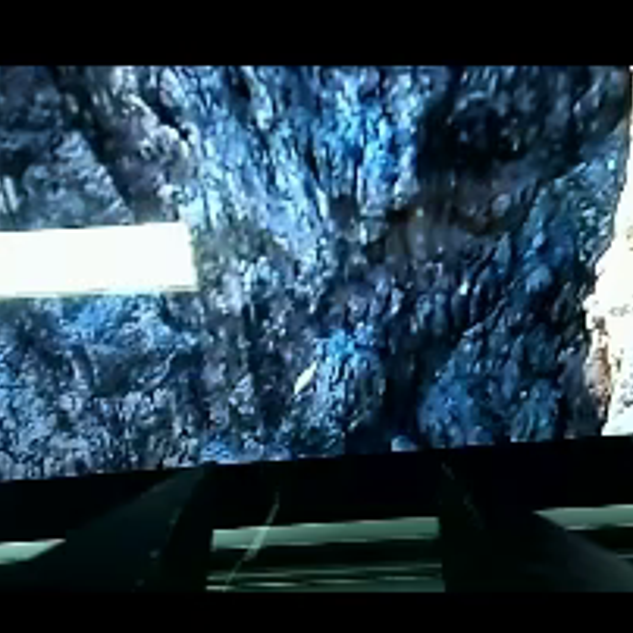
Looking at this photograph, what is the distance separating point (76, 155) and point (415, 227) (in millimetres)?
146

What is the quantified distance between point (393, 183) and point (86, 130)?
0.129 m

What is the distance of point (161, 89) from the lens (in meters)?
0.305

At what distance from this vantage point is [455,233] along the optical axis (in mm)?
317

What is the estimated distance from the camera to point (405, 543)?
38.2 cm

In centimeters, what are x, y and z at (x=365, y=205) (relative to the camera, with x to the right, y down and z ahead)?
(2.0, -4.6, 31.5)

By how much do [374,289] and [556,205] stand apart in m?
0.082

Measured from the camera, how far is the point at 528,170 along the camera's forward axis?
0.305 metres

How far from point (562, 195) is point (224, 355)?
161 mm

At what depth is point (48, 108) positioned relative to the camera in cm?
31.1

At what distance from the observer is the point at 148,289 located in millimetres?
337

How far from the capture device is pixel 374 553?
15.17 inches

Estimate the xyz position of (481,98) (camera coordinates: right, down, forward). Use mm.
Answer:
(64, -84, 297)

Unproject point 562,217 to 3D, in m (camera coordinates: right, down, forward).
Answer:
(0.100, -0.040, 0.311)

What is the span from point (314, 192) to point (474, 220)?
0.067 m

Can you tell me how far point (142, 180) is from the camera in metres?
0.319

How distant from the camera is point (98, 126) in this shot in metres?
0.312

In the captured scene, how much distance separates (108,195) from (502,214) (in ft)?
0.546
